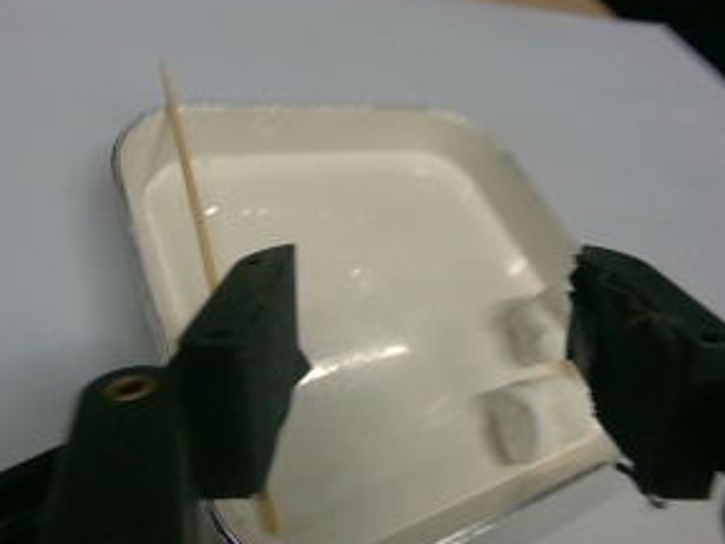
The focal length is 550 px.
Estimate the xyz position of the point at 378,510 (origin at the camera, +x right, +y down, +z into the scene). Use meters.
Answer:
(0.004, 0.061, 0.139)

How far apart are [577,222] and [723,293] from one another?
8.0 cm

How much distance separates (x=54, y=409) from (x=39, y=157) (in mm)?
85

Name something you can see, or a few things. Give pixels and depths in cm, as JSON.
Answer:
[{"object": "thin wooden skewer", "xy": [192, 175], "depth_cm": 18.7}, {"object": "white tray", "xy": [356, 137], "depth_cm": 21.8}, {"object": "marshmallows", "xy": [519, 429], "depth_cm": 16.3}]

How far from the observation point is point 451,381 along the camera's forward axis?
6.70 inches

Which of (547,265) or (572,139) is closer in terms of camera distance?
(547,265)

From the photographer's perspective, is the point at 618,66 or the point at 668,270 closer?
the point at 668,270

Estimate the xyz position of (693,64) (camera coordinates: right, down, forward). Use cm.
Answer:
(27.3, -17.1, 43.6)

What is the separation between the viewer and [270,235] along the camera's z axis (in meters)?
0.183

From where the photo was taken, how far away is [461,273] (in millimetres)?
200

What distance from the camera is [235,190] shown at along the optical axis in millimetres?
189

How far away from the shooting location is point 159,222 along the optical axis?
0.562 ft

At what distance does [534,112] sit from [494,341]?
166mm

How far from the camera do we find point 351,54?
272mm

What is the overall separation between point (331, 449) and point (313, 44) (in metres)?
0.200

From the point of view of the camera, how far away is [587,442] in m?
0.169

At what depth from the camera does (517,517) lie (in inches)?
5.95

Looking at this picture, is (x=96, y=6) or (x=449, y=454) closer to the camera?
(x=449, y=454)
